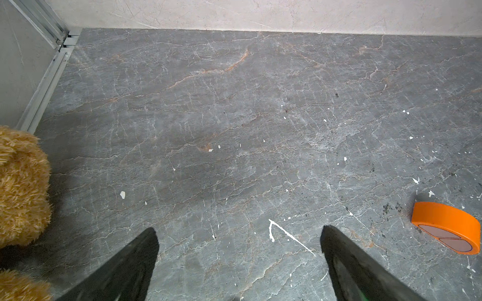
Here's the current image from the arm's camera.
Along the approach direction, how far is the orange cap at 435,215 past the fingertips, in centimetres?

9.4 cm more.

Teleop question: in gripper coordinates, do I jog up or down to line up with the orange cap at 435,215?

It's down in the gripper's frame.

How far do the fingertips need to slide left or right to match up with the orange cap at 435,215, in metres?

Maybe 0.254 m right.

